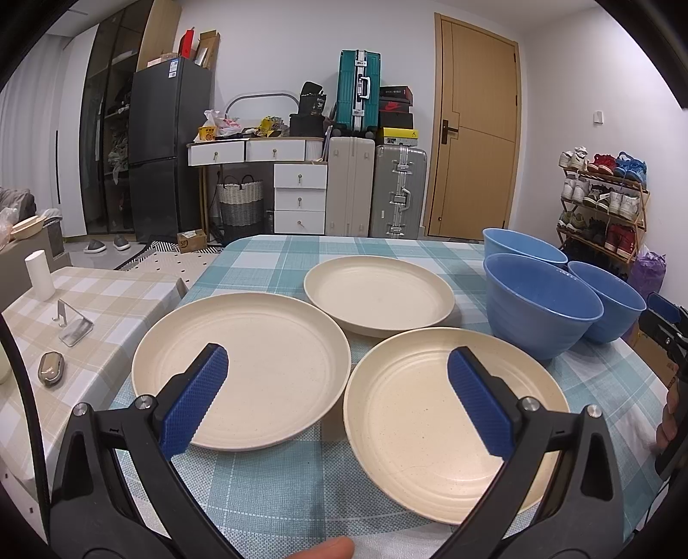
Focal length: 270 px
Query: Roughly how far is the point at (497, 165) from the point at (388, 324) in the actual scene?
Result: About 287 centimeters, straight-line.
Query: Tell me the distance between the camera and the point at (308, 351).
Result: Somewhere near 29 centimeters.
Query: Give the depth of the point at (302, 159) relative to the camera.
Result: I'd say 186 centimeters.
Query: distance from camera to the point at (406, 65)?
Result: Roughly 191 centimeters.
Query: Which is the more distant of the point at (497, 165) and the point at (467, 337)?
Result: The point at (497, 165) is farther.
